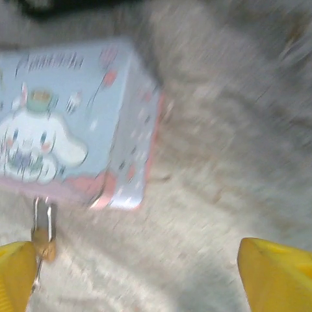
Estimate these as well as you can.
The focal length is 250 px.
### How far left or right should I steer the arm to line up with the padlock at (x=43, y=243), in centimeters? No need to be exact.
Close to 9 cm to the left.

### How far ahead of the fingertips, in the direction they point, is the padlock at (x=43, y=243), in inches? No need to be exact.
Roughly 5 in.

